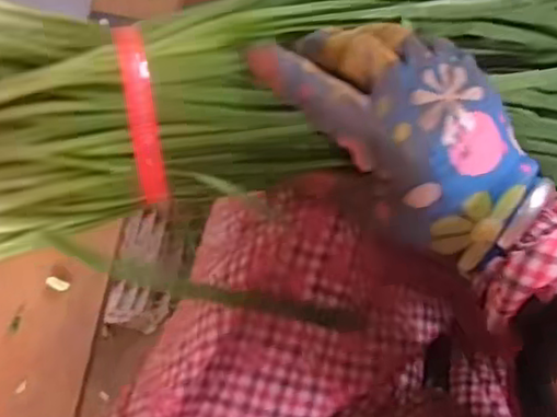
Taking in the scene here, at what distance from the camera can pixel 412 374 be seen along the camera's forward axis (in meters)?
0.478

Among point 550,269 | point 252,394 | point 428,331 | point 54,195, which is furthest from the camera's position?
point 428,331

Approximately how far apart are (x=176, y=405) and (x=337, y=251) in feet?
0.391

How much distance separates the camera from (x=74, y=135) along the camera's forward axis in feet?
1.147

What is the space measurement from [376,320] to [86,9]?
0.351 m

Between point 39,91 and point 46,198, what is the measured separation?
0.050 meters

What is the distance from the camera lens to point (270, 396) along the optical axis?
1.362 feet

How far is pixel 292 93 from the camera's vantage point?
337 millimetres

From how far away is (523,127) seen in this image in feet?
1.333

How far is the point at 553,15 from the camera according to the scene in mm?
417

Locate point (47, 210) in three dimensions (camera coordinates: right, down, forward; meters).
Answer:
(-0.108, 0.001, 0.367)

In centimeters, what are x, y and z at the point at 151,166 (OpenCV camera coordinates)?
(-6.0, -2.0, 36.3)

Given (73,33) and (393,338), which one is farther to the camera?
(393,338)

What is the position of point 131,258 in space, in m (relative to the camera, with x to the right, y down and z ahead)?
(-0.135, 0.046, 0.720)

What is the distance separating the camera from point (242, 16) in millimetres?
377

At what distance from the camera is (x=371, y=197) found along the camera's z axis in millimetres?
362

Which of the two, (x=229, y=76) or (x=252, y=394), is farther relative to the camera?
(x=252, y=394)

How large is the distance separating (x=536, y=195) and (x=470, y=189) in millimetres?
38

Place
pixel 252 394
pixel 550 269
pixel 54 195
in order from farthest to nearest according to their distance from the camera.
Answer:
pixel 252 394 > pixel 54 195 > pixel 550 269

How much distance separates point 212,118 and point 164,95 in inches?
0.96

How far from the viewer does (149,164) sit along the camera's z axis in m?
0.363

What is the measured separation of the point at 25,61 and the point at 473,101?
20.7cm

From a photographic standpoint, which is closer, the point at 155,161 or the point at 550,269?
the point at 550,269
